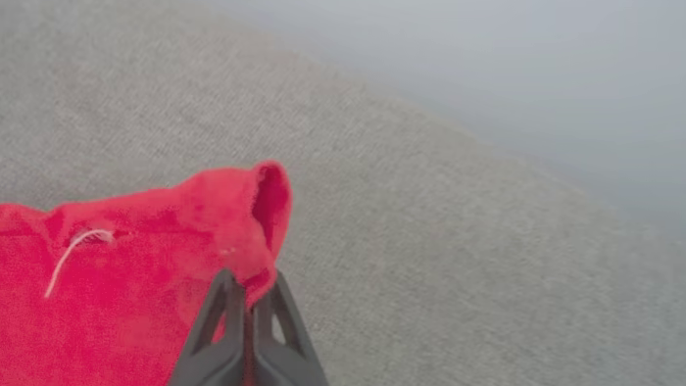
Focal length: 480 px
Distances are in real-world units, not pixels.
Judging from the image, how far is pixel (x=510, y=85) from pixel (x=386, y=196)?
207 millimetres
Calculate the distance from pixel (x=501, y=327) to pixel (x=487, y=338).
9 millimetres
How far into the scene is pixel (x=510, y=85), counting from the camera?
410 millimetres
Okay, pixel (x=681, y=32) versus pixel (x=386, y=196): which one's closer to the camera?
pixel (x=386, y=196)
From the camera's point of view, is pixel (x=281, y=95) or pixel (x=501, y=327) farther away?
pixel (x=281, y=95)
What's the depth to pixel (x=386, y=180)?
255 millimetres
